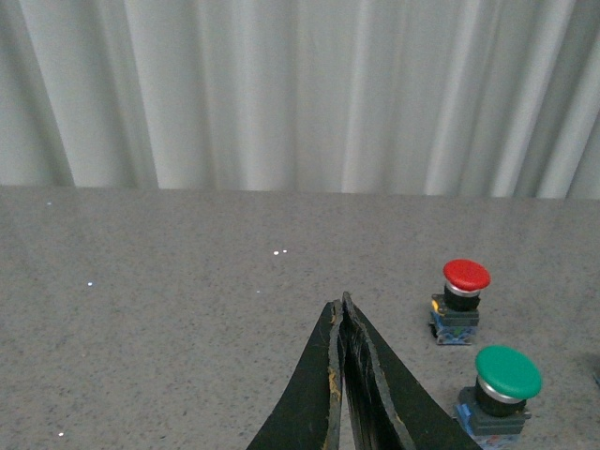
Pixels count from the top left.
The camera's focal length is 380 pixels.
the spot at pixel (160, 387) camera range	30 centimeters
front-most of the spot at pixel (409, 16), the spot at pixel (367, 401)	the spot at pixel (367, 401)
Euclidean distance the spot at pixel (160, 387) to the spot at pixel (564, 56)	67 centimeters
